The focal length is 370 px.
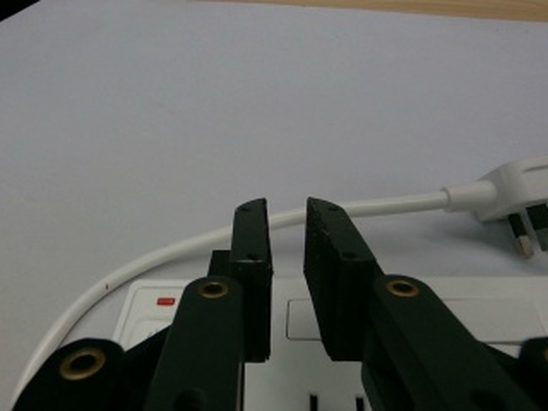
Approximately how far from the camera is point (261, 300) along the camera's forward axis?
7.4 cm

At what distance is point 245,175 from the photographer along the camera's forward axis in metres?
0.205

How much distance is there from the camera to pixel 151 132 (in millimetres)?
247

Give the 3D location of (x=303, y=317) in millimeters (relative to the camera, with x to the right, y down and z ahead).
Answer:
(10, 36, 121)

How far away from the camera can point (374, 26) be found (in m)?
0.298

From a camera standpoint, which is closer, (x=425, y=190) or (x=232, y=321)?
(x=232, y=321)

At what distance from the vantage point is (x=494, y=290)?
119 mm

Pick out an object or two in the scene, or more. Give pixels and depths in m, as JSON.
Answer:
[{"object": "three-pin plug", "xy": [547, 182], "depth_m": 0.134}, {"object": "white power strip", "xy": [494, 321], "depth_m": 0.112}]

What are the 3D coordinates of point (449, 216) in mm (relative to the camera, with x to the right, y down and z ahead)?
(78, 5, 169)

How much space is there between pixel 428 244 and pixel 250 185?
91mm

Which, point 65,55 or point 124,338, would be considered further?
point 65,55

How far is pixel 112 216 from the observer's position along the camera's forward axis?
0.655 ft

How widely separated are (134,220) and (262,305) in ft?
0.463

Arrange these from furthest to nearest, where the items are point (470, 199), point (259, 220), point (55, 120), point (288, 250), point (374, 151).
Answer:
point (55, 120)
point (374, 151)
point (288, 250)
point (470, 199)
point (259, 220)

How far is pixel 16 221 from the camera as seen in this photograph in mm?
209

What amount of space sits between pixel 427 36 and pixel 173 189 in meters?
0.214

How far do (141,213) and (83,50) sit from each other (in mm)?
260

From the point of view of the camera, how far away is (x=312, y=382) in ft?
0.355
